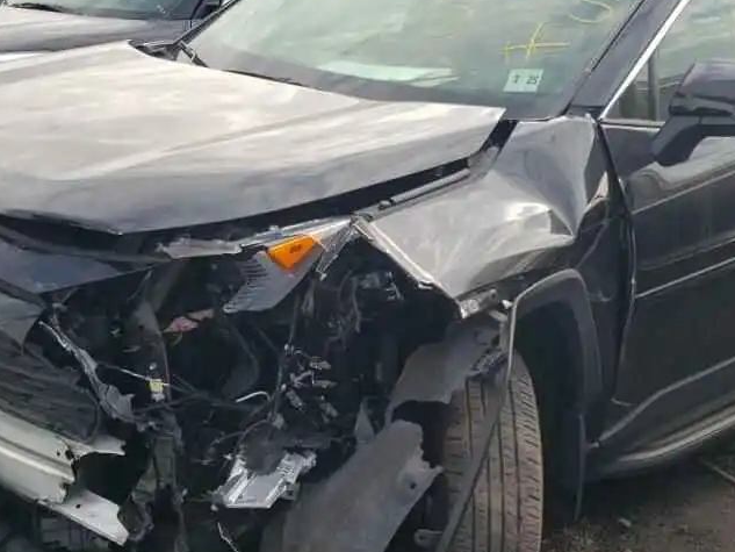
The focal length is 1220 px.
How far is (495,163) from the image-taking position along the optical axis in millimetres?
2995

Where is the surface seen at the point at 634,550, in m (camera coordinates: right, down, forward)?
(0.80, 0.82, 3.66)

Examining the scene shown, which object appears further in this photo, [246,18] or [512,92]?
[246,18]

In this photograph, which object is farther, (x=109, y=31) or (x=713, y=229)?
(x=109, y=31)

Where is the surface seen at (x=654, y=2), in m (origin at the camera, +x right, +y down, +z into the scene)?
(0.81, -0.77, 3.41)

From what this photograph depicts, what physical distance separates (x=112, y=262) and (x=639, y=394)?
64.7 inches

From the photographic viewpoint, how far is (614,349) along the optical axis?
3264mm

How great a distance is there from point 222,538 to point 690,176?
1.66m

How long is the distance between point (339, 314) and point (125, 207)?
51 cm

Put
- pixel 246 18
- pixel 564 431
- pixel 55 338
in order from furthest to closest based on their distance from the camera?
pixel 246 18 → pixel 564 431 → pixel 55 338

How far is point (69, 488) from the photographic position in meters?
2.46

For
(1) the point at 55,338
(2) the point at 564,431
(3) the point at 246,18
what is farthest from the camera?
(3) the point at 246,18

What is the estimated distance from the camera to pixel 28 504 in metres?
2.68

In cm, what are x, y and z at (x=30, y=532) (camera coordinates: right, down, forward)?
(-74, 57, 270)

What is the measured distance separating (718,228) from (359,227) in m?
1.32

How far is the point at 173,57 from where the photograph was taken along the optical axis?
4.11 m

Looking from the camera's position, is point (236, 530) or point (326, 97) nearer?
point (236, 530)

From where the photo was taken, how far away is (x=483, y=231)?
2.79 meters

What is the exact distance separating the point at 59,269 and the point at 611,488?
2.23m

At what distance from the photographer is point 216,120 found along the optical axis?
3.02 meters

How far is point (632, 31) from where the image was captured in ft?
11.0

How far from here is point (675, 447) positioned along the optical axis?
3558mm

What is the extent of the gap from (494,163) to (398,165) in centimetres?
31
